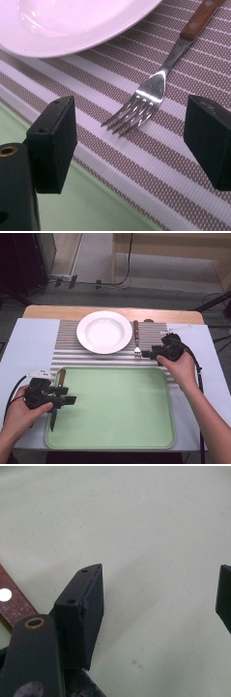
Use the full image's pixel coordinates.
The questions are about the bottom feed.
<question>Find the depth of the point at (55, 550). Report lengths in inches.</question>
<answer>Depth: 5 inches.</answer>
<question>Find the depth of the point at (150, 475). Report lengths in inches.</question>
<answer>Depth: 7 inches.</answer>
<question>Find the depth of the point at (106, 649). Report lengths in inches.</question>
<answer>Depth: 5 inches.</answer>
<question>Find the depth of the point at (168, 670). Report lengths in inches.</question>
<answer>Depth: 5 inches.</answer>
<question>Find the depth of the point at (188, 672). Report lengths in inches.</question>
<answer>Depth: 5 inches.</answer>
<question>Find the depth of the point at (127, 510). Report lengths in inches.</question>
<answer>Depth: 6 inches.</answer>
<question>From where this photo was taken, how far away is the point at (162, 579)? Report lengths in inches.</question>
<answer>It's about 6 inches away.</answer>
